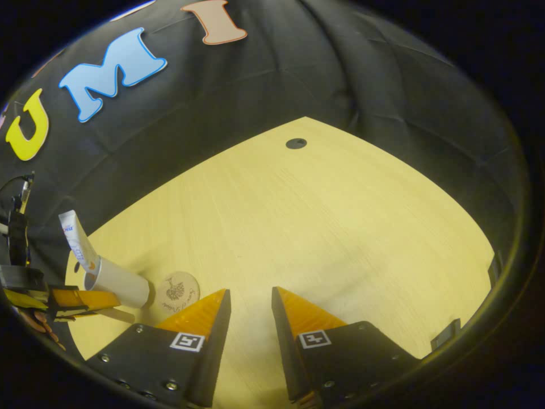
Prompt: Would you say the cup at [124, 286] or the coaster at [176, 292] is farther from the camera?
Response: the coaster

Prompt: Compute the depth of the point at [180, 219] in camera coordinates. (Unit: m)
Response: 0.371 m

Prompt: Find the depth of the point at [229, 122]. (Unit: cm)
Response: 51.2 cm

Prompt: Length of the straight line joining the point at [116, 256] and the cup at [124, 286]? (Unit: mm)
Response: 244 mm

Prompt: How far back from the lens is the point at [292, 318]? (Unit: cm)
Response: 9.3 cm

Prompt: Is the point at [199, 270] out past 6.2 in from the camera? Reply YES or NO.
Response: YES

